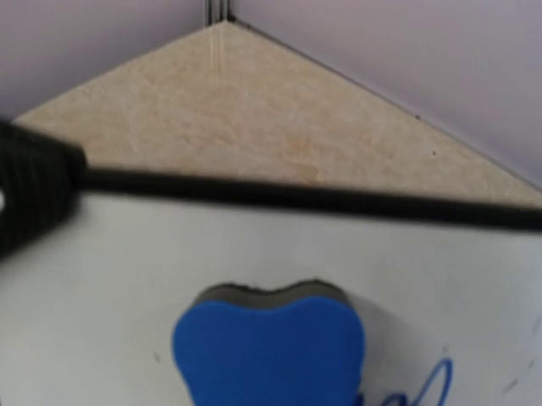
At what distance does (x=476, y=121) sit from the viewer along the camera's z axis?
53.9cm

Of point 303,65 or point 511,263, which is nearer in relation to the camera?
point 511,263

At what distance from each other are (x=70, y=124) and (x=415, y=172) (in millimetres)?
428

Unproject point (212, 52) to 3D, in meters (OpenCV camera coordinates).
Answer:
(-0.082, -0.230, 0.637)

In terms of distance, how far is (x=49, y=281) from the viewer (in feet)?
0.33

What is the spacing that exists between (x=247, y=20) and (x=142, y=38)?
0.19 m

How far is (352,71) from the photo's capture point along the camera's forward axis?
63.6cm

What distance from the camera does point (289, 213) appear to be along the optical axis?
95 millimetres

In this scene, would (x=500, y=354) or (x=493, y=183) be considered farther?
(x=493, y=183)

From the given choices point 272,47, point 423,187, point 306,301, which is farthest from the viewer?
point 272,47

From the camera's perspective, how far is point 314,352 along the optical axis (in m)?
0.08

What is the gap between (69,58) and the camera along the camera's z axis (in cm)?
59.0

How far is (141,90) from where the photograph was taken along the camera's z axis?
0.56 m

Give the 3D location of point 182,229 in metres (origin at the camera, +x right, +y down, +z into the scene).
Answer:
(-0.019, 0.006, 0.095)

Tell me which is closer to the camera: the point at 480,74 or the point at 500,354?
the point at 500,354

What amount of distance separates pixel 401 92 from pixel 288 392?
58.4cm

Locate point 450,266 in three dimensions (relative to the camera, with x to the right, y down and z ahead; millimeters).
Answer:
(45, 16, 101)

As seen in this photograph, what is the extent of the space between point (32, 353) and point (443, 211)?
11.5 centimetres

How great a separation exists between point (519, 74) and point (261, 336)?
521mm

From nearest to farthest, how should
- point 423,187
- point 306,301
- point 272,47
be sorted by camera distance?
point 306,301
point 423,187
point 272,47

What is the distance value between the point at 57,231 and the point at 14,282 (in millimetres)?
23

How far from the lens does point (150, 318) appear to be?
104 mm

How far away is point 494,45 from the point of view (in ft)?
1.53
